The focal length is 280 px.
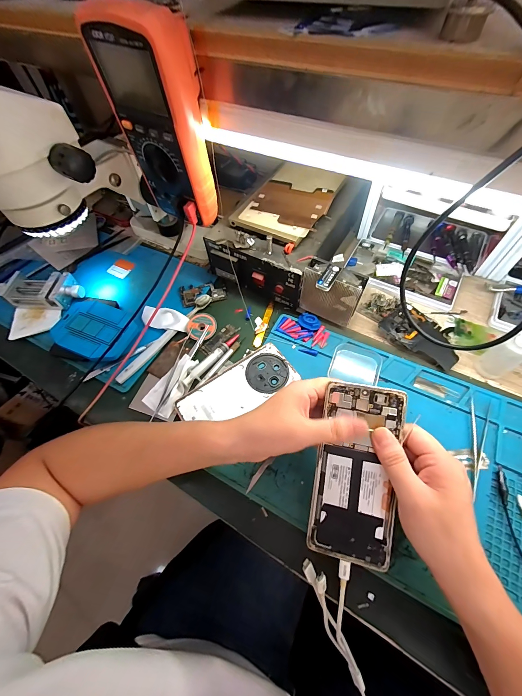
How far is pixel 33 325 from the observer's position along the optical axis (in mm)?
449

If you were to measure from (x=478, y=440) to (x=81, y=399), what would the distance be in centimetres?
51.4

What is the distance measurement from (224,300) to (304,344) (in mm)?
156

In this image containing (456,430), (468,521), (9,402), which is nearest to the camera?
(468,521)

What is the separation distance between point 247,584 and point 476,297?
59.3cm

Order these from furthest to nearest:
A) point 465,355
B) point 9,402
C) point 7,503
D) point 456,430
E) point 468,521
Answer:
point 9,402 → point 465,355 → point 456,430 → point 7,503 → point 468,521

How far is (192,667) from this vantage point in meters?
0.27

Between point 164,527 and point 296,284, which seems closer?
point 296,284

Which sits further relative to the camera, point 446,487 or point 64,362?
point 64,362

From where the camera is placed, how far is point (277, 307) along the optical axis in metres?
0.45

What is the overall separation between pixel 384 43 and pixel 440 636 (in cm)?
47.1

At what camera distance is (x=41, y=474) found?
285 millimetres

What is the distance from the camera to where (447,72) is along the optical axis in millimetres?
175

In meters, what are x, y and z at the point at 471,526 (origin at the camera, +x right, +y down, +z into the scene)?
(0.164, 0.139, 0.217)

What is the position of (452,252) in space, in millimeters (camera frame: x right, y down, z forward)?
(322, -161, 470)

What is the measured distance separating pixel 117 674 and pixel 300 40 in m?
0.49

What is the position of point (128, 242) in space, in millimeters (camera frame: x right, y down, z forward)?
(-256, -204, 538)

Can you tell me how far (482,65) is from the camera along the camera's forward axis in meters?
0.16

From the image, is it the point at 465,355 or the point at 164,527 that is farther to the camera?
the point at 164,527

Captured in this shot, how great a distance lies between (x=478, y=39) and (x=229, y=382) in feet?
1.19

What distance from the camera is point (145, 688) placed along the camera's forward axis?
0.23 meters

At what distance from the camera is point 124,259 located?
0.52m

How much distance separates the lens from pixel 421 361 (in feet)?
1.27
